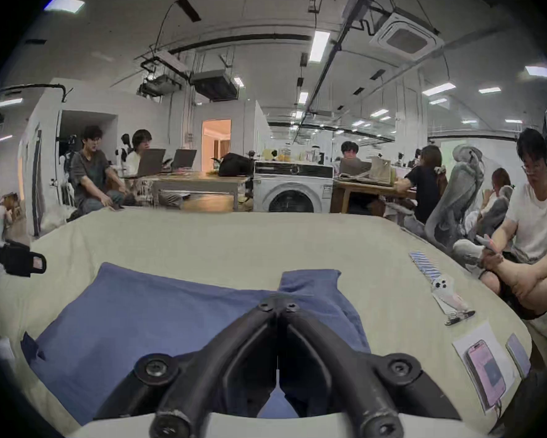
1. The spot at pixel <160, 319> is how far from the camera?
25 centimetres.
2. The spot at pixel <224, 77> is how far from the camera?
386 centimetres.
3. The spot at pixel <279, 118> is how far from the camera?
676 centimetres.
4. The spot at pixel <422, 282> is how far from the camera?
36 centimetres.
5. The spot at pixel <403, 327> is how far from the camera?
24 centimetres.
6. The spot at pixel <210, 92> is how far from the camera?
446 centimetres.
